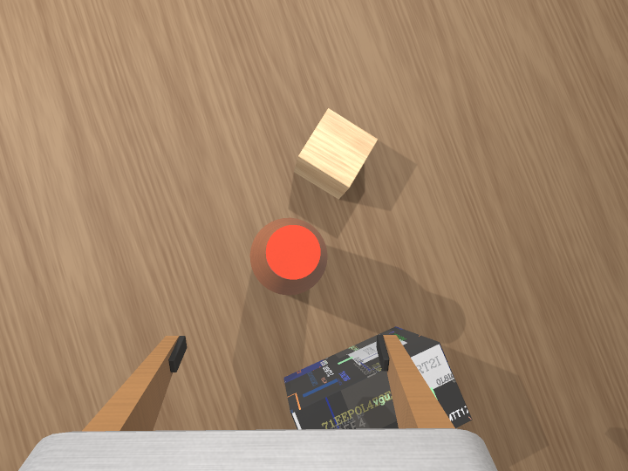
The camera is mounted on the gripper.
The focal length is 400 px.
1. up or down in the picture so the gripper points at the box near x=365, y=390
down
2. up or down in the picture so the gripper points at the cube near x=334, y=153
up
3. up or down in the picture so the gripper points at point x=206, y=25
up
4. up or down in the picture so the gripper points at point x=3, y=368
down
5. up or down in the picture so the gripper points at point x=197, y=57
up
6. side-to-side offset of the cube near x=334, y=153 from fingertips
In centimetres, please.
right: 3.2 cm
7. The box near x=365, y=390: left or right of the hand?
right
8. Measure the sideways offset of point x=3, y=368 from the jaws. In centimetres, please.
left: 22.5 cm
